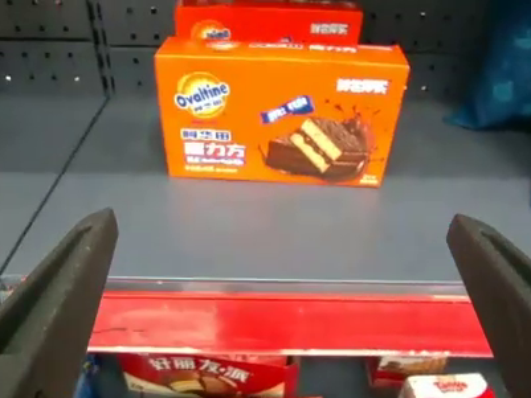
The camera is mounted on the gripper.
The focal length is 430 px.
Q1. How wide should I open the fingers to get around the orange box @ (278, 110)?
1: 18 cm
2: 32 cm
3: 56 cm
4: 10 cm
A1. 4

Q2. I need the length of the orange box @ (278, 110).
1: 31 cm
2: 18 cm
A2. 2

